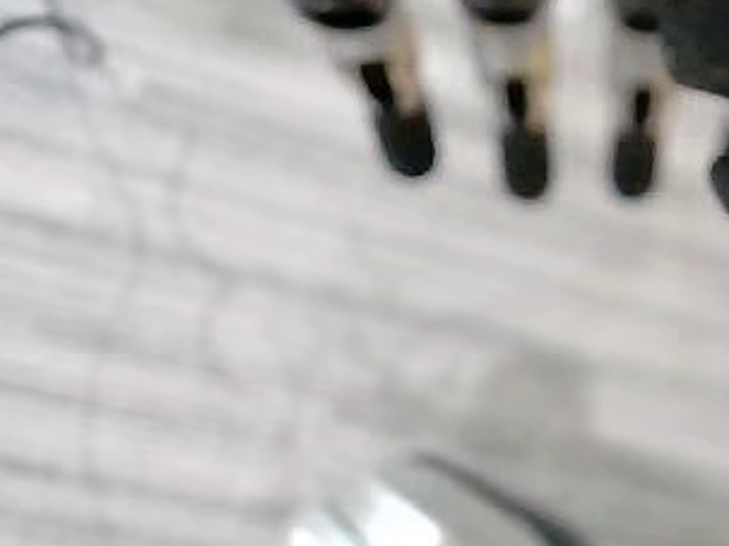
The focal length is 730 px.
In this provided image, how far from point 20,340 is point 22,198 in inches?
4.00

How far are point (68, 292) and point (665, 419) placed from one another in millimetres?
451

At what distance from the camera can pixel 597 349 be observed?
0.566m

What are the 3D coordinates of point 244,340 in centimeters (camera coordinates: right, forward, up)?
(-8.3, 56.7, -5.1)

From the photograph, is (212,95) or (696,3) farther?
(212,95)

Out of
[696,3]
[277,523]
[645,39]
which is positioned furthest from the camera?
[277,523]

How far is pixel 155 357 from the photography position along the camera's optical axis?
563 millimetres

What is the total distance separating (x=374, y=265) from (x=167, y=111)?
19.0cm

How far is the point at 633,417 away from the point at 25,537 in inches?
17.01

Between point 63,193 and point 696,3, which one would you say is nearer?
point 696,3

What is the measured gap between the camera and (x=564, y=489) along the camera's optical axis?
1.752ft

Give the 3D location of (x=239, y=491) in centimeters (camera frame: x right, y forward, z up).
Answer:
(-8.4, 53.7, -15.4)

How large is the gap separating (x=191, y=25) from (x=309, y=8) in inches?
20.94

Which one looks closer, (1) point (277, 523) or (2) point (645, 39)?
(2) point (645, 39)

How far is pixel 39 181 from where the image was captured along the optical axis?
599mm

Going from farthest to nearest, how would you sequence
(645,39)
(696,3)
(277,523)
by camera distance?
(277,523) → (645,39) → (696,3)

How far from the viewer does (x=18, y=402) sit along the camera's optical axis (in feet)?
1.820

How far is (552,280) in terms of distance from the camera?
22.96 inches

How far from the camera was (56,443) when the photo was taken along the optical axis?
54.7 centimetres

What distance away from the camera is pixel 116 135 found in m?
0.610

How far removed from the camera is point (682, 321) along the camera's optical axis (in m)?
0.573

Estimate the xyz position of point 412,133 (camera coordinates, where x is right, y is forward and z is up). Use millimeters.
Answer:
(14, 202, 37)

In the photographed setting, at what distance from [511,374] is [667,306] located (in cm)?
15.0
